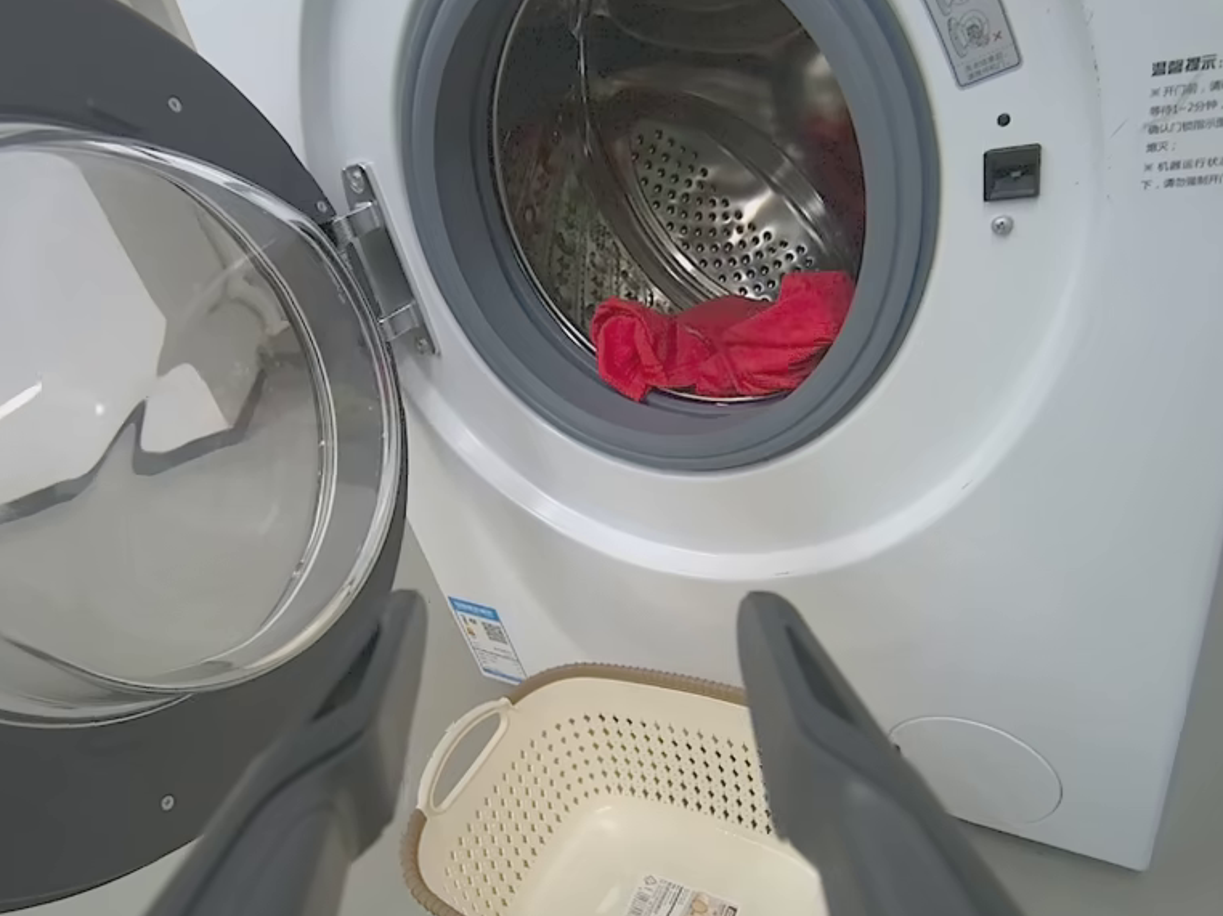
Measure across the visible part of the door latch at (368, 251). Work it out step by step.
Real span: about 10.8 cm
Opposite edges: (342, 179), (401, 337)
Span in pixels = sqrt((401 - 342)^2 + (337 - 179)^2) = 169 px
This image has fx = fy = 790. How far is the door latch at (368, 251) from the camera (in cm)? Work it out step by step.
Depth = focal length * real span / span in pixels = 790 * 10.8 / 169 = 50.5 cm
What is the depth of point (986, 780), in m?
0.48
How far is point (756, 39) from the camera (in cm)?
57.8
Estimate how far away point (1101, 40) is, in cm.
26.2
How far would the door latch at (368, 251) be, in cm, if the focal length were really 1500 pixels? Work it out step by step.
Depth = focal length * real span / span in pixels = 1500 * 10.8 / 169 = 95.9 cm
